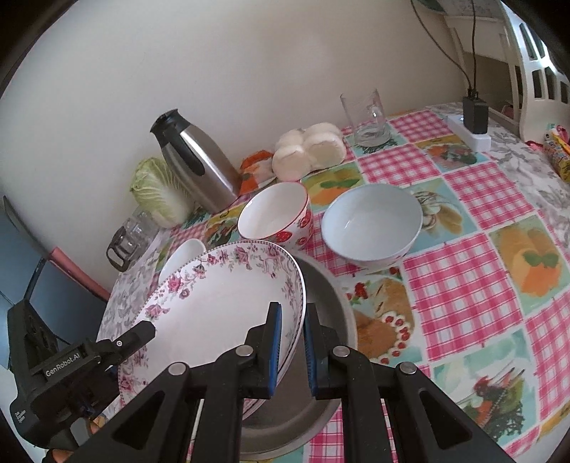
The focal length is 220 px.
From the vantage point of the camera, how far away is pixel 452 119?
294mm

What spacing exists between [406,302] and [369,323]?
0.150ft

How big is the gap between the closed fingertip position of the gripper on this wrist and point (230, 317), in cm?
7.3

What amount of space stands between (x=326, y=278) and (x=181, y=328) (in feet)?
0.496

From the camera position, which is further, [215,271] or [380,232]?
[380,232]

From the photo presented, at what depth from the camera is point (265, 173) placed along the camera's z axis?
0.452m

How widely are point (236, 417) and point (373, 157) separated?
1.415 ft

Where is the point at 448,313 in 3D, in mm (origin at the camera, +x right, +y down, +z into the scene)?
(162, 64, 173)

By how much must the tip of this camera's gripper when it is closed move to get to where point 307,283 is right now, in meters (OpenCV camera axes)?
(0.017, -0.005, 0.083)

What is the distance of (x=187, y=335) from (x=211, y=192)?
37.7cm

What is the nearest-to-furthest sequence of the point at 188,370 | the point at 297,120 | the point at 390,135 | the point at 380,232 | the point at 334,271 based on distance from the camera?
the point at 188,370 → the point at 380,232 → the point at 334,271 → the point at 390,135 → the point at 297,120

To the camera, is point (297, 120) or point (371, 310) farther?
point (297, 120)

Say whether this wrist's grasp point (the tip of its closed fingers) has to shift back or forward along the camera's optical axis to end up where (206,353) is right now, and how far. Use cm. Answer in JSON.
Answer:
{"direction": "forward", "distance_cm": 3.3}

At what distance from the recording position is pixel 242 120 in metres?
0.517

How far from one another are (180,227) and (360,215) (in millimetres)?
515

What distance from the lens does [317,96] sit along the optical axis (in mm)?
466

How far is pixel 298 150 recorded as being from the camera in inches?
14.95

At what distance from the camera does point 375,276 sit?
240 millimetres

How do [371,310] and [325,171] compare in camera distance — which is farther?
[325,171]

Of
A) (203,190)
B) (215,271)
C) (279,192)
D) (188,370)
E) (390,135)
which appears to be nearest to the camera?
(188,370)

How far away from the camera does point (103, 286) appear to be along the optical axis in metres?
1.216

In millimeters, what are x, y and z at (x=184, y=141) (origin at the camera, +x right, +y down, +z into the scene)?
(-200, -211, 347)

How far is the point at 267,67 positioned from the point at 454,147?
46.8 cm

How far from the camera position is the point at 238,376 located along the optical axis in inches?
2.51

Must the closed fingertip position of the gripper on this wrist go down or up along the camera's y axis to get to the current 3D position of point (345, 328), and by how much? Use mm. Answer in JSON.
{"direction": "down", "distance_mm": 25}

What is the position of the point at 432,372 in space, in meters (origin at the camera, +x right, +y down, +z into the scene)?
(0.134, 0.113, 0.149)

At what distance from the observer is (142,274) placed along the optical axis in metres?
0.534
